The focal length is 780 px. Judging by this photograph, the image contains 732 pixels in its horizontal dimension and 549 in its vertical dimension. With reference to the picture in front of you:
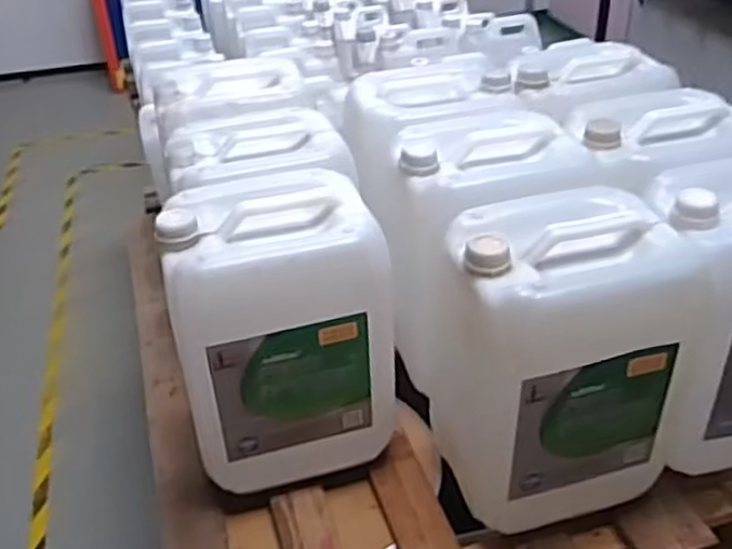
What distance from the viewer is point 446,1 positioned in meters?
2.31

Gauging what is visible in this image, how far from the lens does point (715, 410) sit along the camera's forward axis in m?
1.01

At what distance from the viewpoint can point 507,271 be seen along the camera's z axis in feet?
2.89

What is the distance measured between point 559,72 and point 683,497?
723mm

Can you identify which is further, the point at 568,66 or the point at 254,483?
the point at 568,66

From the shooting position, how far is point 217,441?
101.0 cm

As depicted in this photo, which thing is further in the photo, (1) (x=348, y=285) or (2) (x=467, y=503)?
(2) (x=467, y=503)

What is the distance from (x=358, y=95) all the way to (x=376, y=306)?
1.477 ft

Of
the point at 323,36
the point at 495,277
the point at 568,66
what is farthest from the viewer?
the point at 323,36

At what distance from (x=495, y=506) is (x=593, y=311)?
28.7 centimetres

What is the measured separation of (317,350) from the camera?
96.7 cm

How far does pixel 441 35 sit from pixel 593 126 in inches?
40.34

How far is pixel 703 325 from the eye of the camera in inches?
35.58

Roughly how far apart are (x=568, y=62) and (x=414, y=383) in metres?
0.62

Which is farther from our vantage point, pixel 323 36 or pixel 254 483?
pixel 323 36

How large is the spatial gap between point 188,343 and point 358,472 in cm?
35.9

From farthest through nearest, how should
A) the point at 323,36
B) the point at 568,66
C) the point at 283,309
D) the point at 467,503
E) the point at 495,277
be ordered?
1. the point at 323,36
2. the point at 568,66
3. the point at 467,503
4. the point at 283,309
5. the point at 495,277

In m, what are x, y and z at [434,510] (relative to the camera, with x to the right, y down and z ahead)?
(0.093, 0.323, 1.059)

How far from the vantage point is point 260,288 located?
921 millimetres

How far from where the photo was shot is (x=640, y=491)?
102.6 cm

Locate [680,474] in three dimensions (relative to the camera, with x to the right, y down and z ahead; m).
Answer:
(0.444, 0.283, 1.095)

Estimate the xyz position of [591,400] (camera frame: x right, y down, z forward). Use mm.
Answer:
(265, 148, 910)

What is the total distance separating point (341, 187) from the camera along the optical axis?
101.3 centimetres
